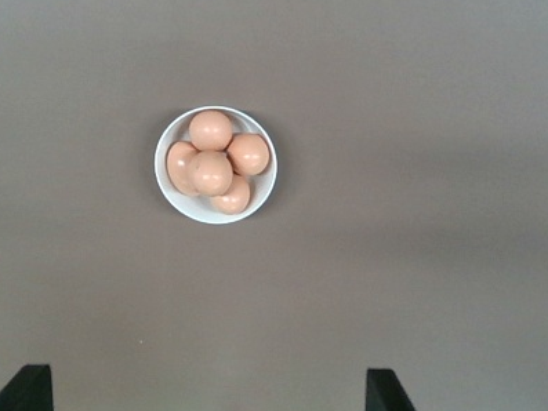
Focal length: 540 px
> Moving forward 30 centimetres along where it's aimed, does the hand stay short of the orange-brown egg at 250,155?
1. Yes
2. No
1. Yes
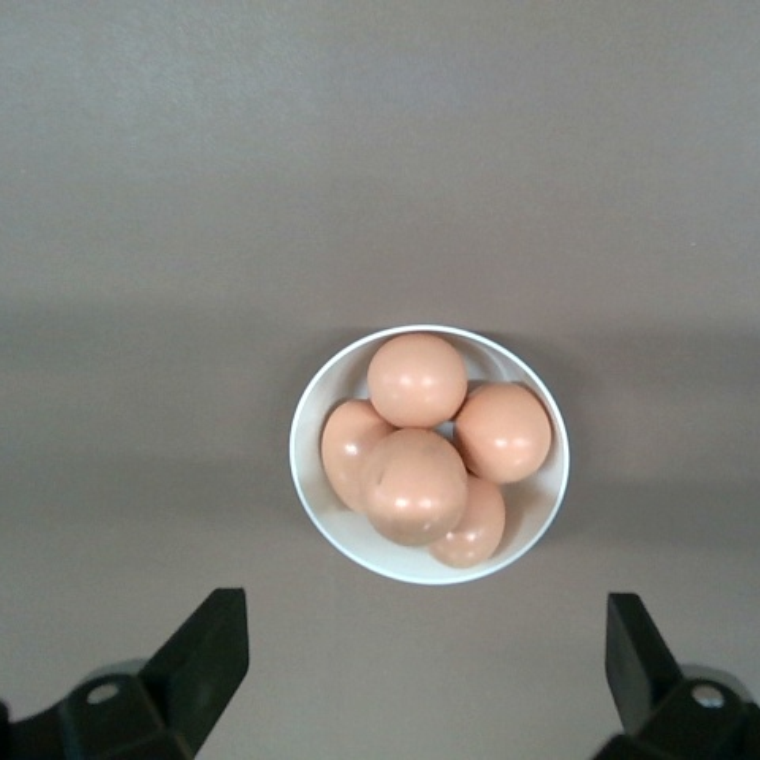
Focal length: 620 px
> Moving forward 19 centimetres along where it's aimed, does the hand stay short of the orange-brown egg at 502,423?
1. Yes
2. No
2. No
